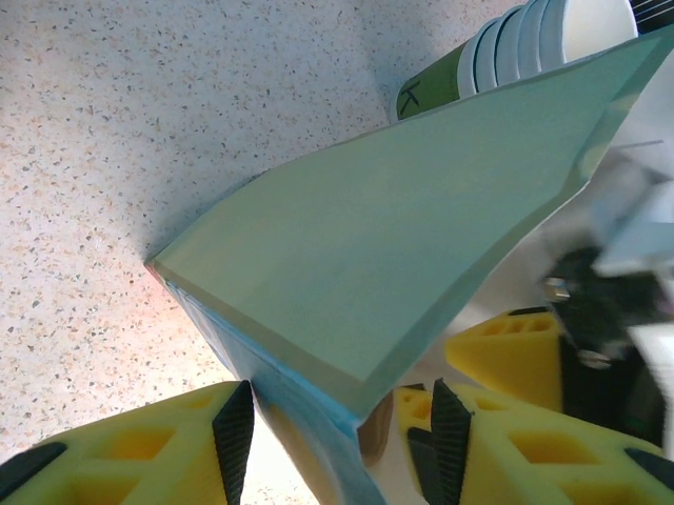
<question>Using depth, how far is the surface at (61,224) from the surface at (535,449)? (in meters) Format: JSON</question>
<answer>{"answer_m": 0.282}</answer>
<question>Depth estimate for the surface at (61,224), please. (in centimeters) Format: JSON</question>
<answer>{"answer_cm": 25.4}</answer>
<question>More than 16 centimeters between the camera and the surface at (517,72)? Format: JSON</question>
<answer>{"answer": true}</answer>
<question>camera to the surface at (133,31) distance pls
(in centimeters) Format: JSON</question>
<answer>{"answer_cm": 27.2}</answer>
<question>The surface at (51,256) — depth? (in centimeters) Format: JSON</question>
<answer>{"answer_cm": 25.2}</answer>
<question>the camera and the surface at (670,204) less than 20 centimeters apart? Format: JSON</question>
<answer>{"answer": true}</answer>
